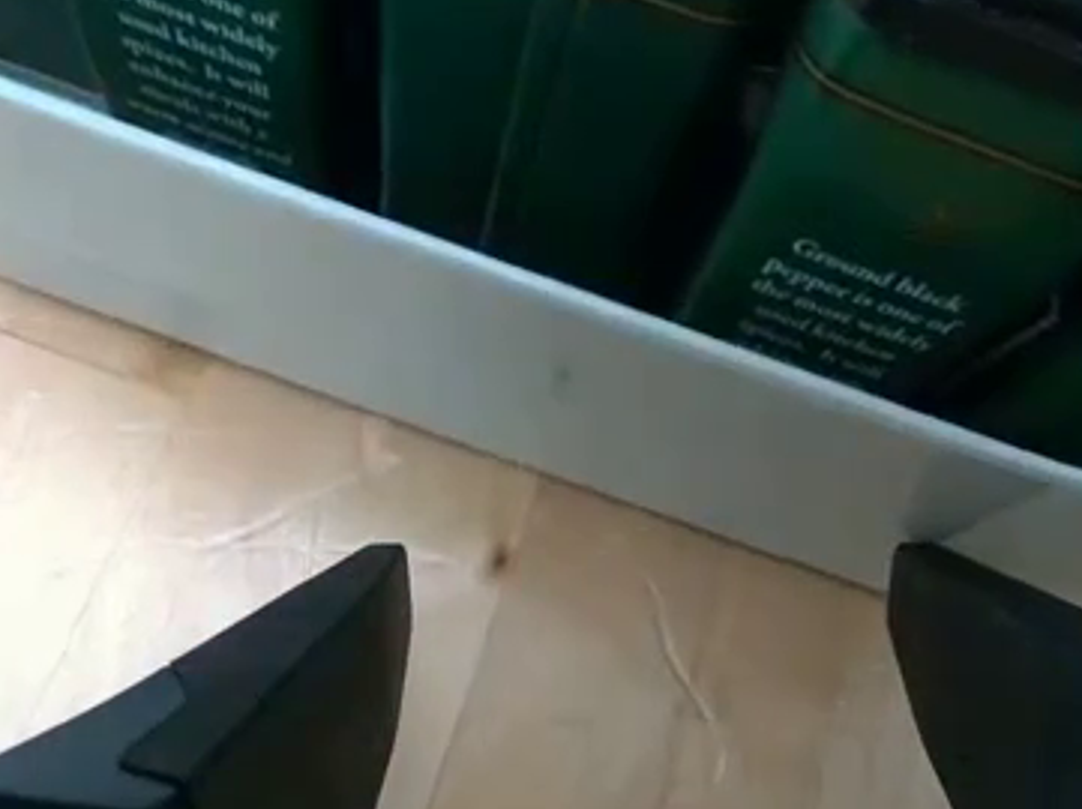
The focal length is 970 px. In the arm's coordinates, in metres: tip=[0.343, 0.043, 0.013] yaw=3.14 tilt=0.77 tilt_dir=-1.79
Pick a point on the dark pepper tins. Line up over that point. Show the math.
Dark pepper tins: at (996, 214)
Spot straight below the gripper: (605, 630)
Error right in the image: about 0.015 m
Error up in the image: about 0.020 m
Image right, in the arm's axes = (cos(yaw), sin(yaw)) = (cos(3.14), sin(3.14)) = (-1.000, 0.002)
Image up, in the arm's axes = (-sin(yaw), cos(yaw)) = (-0.002, -1.000)
Move = error right * image right + error up * image up = 0.015 * (-1.000, 0.002) + 0.020 * (-0.002, -1.000) = (-0.015, -0.020) m
Goal = tip + move = (0.343, 0.043) + (-0.015, -0.020) = (0.328, 0.023) m
Distance to move = sqrt((-0.015)^2 + (-0.020)^2) = 0.025 m
Lined up before moving (within 0.02 m)? 0.025 >= 0.02, so no
